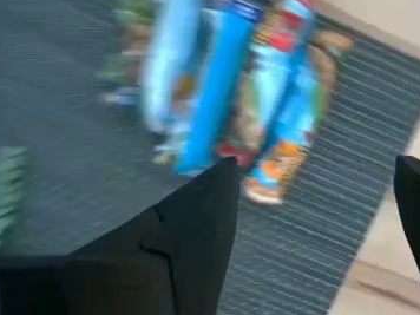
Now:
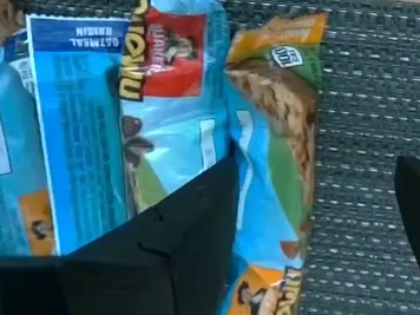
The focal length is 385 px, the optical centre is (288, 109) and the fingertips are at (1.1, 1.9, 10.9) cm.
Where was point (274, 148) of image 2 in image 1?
[315, 86]
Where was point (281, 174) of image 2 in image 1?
[315, 99]
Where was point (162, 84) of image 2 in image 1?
[278, 43]
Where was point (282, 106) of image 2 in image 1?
[326, 69]
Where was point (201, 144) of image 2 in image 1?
[281, 77]
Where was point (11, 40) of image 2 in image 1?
out of view
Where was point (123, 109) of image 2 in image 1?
[255, 47]
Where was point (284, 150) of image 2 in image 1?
[320, 89]
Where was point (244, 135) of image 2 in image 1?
[301, 78]
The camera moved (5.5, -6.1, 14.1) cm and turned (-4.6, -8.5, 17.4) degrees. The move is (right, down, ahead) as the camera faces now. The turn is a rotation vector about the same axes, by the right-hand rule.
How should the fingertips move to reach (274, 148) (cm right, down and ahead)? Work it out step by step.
Same point in image 1: (315, 86)
Lens distortion: small
Corrected for the turn = (315, 86) rotated by (4.6, 8.5, -17.4) degrees = (360, 38)
Disparity in y = 38 - 148 = -110 px
Pixels from centre = 38 - 109 = -71 px
Depth = (focal length × move down - pixels from centre × move ahead) / disparity = (385 × (-6.1) - (-71) × 14.1) / (-110) = (-2348.5 - (-1001.1)) / (-110) = -1347.4 / (-110) = 12.2 cm
Right of the camera = (x - centre x) × depth / focal length = (274 - 288) × 12.2 / 385 = -0.4 cm
Down from the camera = (y - centre y) × depth / focal length = (148 - 109) × 12.2 / 385 = 1.2 cm
Offset = (right, down, depth) - fingertips = (-0.4, 1.2, 12.2) - (1.1, 1.9, 10.9) = (-1.5, -0.7, 1.3) cm
Between the fingers? no
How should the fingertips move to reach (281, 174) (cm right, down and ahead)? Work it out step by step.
Same point in image 1: (315, 99)
Lens distortion: small
Corrected for the turn = (315, 99) rotated by (4.6, 8.5, -17.4) degrees = (364, 51)
Disparity in y = 51 - 174 = -123 px
Pixels from centre = 51 - 109 = -58 px
Depth = (focal length × move down - pixels from centre × move ahead) / disparity = (385 × (-6.1) - (-58) × 14.1) / (-123) = (-2348.5 - (-817.8)) / (-123) = -1530.7 / (-123) = 12.4 cm
Right of the camera = (x - centre x) × depth / focal length = (281 - 288) × 12.4 / 385 = -0.2 cm
Down from the camera = (y - centre y) × depth / focal length = (174 - 109) × 12.4 / 385 = 2.1 cm
Offset = (right, down, depth) - fingertips = (-0.2, 2.1, 12.4) - (1.1, 1.9, 10.9) = (-1.3, 0.2, 1.5) cm
Between the fingers? maybe
